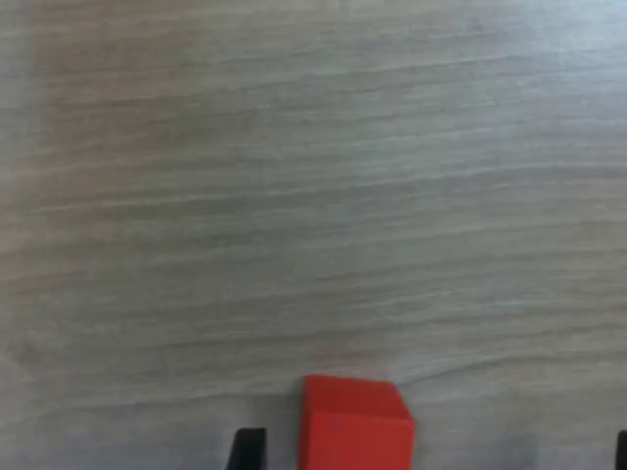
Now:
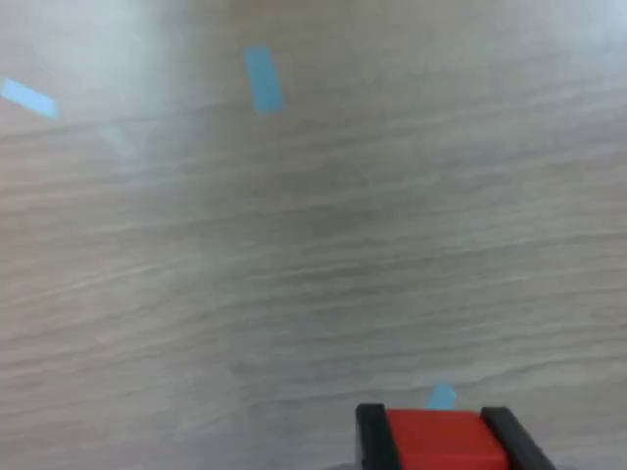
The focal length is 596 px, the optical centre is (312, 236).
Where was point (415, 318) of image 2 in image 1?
[309, 285]
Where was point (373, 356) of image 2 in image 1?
[243, 343]
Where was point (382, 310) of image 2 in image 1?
[259, 271]
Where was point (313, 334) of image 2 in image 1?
[150, 304]
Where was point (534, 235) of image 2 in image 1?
[488, 164]
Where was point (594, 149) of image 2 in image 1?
[579, 37]
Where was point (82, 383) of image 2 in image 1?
out of view
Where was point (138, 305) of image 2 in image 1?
out of view
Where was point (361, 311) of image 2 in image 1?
[227, 271]
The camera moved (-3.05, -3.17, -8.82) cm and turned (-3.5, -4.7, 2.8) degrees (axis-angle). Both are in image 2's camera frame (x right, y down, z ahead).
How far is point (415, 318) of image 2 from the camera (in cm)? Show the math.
Match in image 1: (309, 285)
Lens distortion: small
Corrected for the turn = (309, 285) rotated by (3.5, 4.7, -2.8) degrees = (359, 247)
Shift in y = 247 − 318 = -71 px
Pixels from centre = 247 − 236 = 11 px
Depth = (focal length × move down − pixels from centre × move ahead) / shift = (596 × (-3.17) − 11 × (-8.82)) / (-71) = (-1889.32 − (-97.02)) / (-71) = -1792.3 / (-71) = 25.2 cm
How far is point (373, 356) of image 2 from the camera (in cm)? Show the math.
Match in image 1: (243, 343)
Lens distortion: small
Corrected for the turn = (243, 343) rotated by (3.5, 4.7, -2.8) degrees = (297, 307)
Shift in x = 297 − 373 = -76 px
Pixels from centre = 297 − 312 = -15 px
Depth = (focal length × move right − pixels from centre × move ahead) / shift = (596 × (-3.05) − (-15) × (-8.82)) / (-76) = (-1817.8 − 132.3) / (-76) = -1950.1 / (-76) = 25.7 cm
